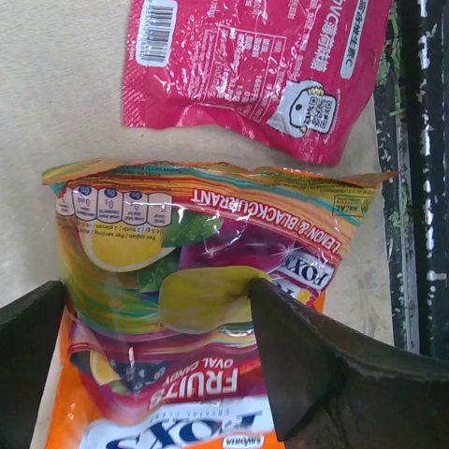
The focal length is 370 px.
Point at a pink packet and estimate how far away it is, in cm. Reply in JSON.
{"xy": [256, 65], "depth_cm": 13.1}
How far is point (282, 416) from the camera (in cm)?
10.6
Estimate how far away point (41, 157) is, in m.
0.140
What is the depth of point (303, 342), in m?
0.089
